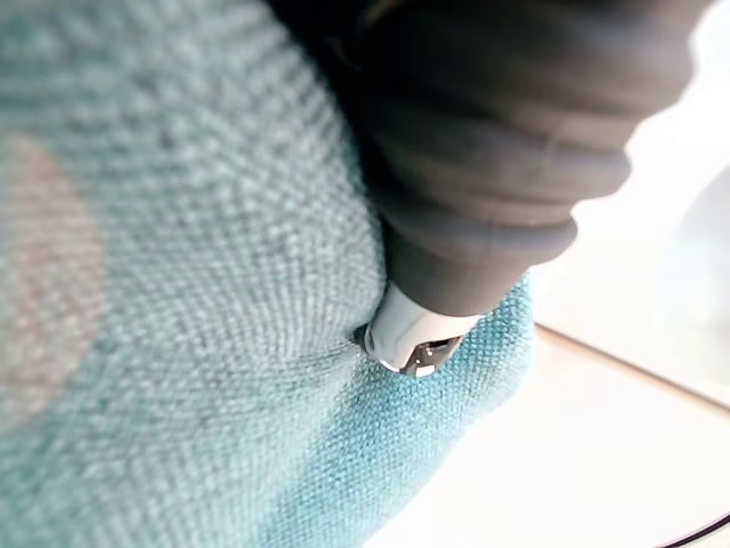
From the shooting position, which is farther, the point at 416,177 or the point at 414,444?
the point at 414,444

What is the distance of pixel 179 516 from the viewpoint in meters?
0.07

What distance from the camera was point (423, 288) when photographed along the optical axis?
74mm

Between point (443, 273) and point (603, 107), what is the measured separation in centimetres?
3.6

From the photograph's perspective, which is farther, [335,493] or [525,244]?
[335,493]

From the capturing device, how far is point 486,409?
4.43 inches

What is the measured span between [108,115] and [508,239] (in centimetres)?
6.2

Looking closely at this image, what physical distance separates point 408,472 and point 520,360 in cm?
4.9

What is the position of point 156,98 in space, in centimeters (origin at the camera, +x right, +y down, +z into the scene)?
(-2.7, -2.3, 4.4)

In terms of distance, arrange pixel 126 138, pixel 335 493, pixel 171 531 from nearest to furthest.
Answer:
pixel 126 138, pixel 171 531, pixel 335 493

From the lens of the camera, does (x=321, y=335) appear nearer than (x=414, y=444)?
Yes

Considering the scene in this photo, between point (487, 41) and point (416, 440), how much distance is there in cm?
10.1

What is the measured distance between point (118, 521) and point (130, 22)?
0.243ft

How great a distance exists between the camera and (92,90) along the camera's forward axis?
41 mm

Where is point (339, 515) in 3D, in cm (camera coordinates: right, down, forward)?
(-1.0, 6.8, 10.1)

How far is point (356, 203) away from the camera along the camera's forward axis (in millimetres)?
69

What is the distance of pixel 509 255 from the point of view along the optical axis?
0.07m

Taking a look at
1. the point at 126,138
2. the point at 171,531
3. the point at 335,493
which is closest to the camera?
the point at 126,138

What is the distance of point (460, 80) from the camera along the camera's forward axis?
51mm

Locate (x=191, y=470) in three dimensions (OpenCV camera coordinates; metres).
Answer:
(-0.035, 0.037, 0.067)

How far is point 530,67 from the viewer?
0.152 ft

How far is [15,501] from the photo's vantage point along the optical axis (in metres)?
0.05
